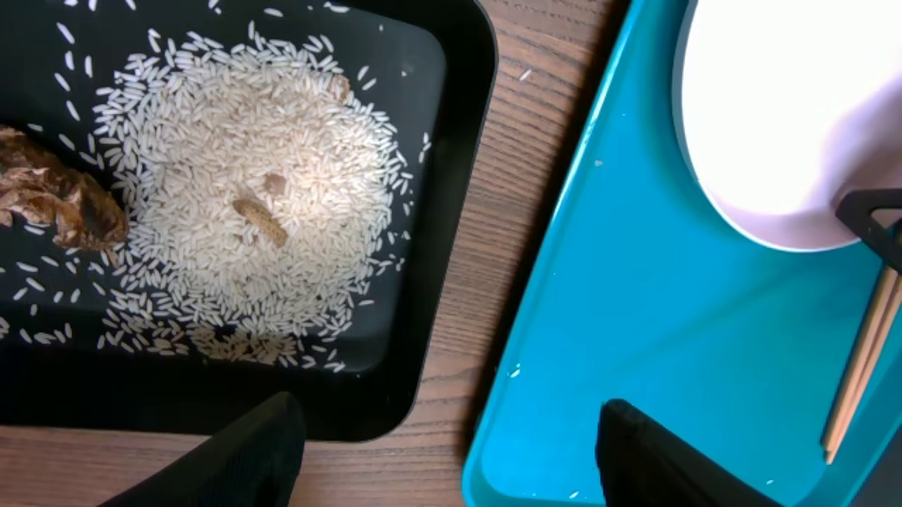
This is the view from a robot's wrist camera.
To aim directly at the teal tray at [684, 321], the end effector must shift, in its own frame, down.
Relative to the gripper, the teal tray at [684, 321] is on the right.
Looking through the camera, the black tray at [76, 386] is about 19.4 cm away.
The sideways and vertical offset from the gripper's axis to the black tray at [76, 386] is 16.0 cm left and 6.4 cm down.
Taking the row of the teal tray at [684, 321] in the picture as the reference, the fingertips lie below it.
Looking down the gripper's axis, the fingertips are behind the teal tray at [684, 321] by 15.4 cm.
